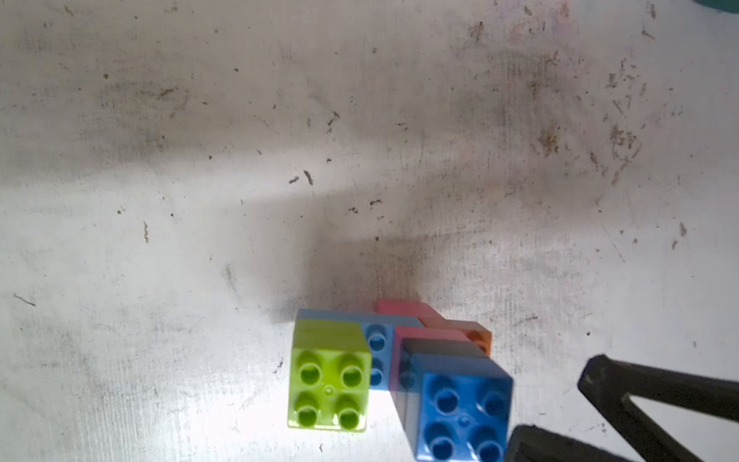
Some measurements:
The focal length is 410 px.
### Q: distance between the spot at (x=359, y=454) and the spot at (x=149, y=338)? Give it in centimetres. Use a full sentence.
Measured in 3D, the distance from the spot at (x=359, y=454) to the spot at (x=149, y=338) is 14.9 centimetres.

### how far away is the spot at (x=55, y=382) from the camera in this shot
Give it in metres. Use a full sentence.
From the lens, the spot at (x=55, y=382) is about 0.201 metres away.

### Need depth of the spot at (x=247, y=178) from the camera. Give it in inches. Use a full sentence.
From the lens, the spot at (x=247, y=178) is about 9.0 inches away.

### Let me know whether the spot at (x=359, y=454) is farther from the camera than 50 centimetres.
No.

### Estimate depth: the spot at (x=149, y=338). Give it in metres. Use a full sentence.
Relative to the camera, the spot at (x=149, y=338) sits at a depth of 0.215 metres.

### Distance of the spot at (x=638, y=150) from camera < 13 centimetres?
No.

